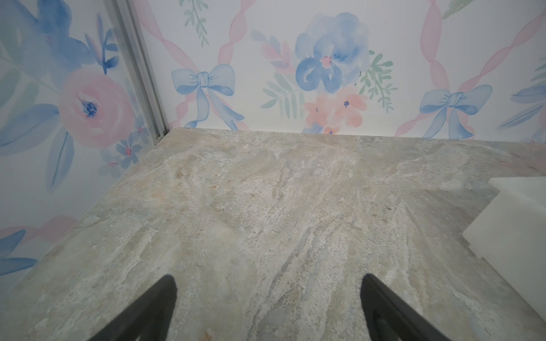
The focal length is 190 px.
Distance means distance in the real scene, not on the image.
(1) how far apart the point at (353,209) and the point at (397,112)
Solution: Approximately 0.30m
(2) how far apart the point at (229,257) and the point at (163,169)
Solution: Approximately 0.20m
(3) how far apart the point at (263,190) and the point at (391,255)
Solution: Approximately 0.17m
(4) Figure out whether the point at (163,169) or the point at (391,255) is nearer the camera.
Solution: The point at (391,255)
(5) What's the range from the camera to the point at (353,209)?
Solution: Approximately 0.26m
(6) please estimate depth for the point at (354,67)
Solution: Approximately 0.39m
